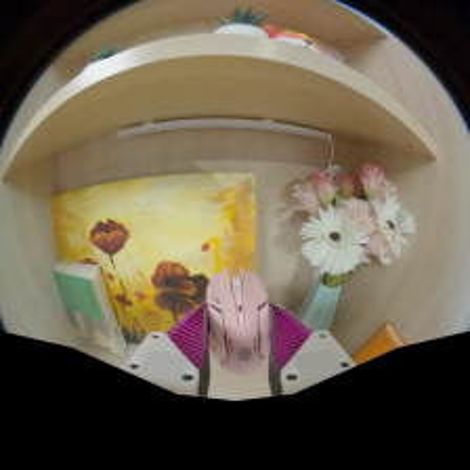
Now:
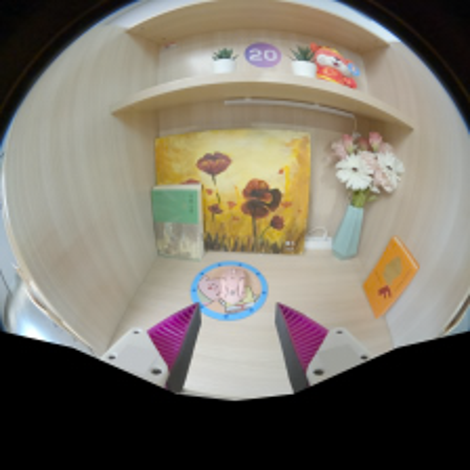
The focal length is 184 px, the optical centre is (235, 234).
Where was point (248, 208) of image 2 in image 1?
[164, 302]
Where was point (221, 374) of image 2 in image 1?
out of view
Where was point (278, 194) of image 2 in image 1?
[204, 281]
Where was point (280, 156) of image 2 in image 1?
[202, 221]
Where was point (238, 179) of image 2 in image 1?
[142, 262]
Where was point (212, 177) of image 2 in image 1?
[110, 257]
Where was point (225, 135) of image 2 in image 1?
[118, 191]
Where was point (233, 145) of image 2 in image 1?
[130, 208]
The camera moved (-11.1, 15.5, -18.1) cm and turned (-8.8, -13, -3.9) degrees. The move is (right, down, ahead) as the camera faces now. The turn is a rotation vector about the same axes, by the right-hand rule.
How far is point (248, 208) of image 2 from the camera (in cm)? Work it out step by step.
Same point in image 1: (164, 302)
Lens distortion: too large to triangulate
Depth ≈ 56.2 cm
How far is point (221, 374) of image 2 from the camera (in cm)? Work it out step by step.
Same point in image 1: out of view, so can't triangulate
Depth ≈ 29.6 cm
